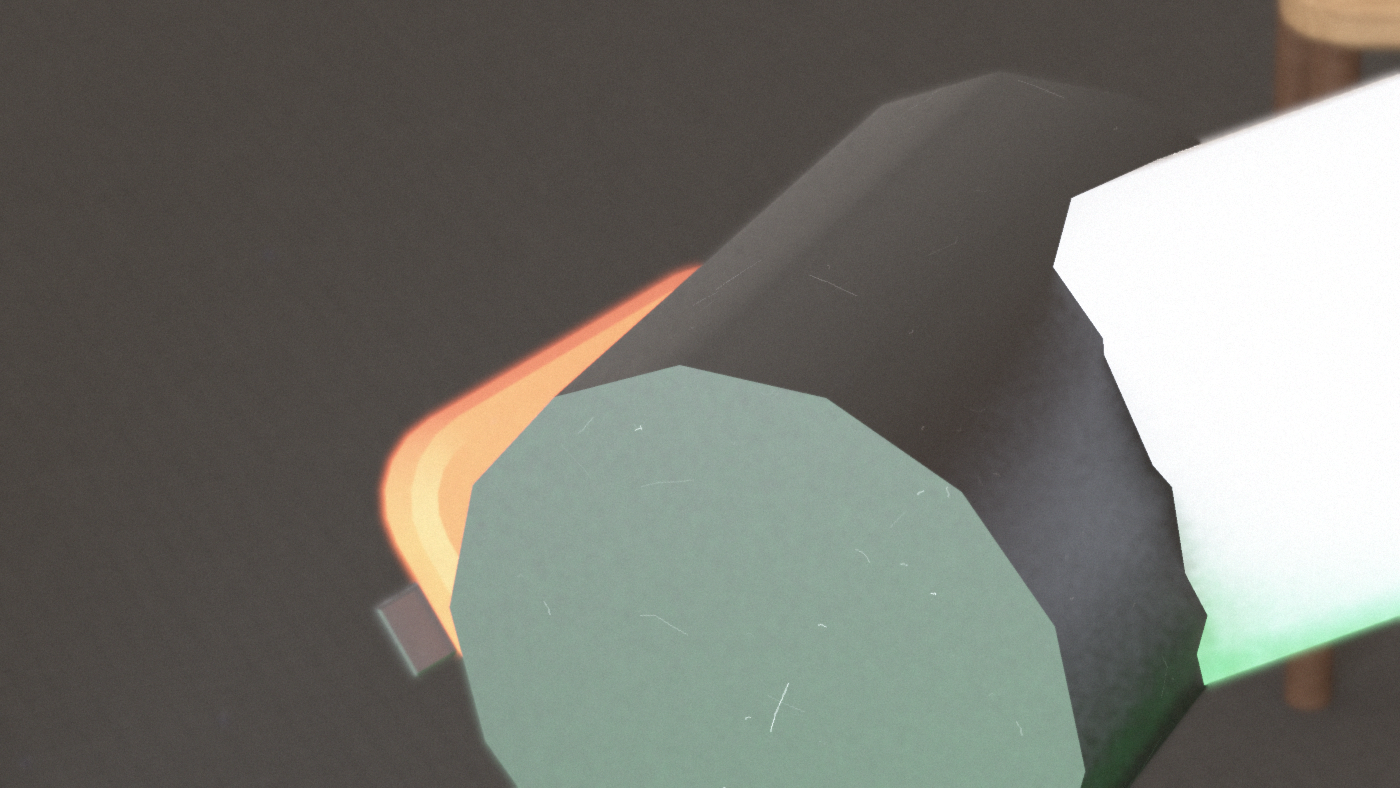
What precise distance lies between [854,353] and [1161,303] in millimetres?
39

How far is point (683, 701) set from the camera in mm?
484

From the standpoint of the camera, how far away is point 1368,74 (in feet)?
11.377

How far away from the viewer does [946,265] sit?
483mm

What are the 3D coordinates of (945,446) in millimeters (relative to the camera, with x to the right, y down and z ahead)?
(25, 5, 459)

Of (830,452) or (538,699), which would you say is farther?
(538,699)

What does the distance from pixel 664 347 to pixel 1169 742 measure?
2184mm

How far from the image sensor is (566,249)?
3233 millimetres

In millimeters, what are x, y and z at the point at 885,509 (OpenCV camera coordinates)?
(19, 12, 460)

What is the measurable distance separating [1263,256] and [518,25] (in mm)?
3133

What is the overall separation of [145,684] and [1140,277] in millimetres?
2272

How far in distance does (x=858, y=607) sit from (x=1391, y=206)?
75 mm

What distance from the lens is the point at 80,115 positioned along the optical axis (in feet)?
11.368

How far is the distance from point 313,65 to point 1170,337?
3.087 meters

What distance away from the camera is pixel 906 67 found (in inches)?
137.93

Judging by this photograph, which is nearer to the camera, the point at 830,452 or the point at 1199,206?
the point at 830,452

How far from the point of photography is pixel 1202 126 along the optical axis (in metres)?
3.391

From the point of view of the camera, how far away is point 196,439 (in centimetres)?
299.3

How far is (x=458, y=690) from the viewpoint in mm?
2702

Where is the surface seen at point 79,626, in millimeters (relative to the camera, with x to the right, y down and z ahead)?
(-388, 145, 2781)
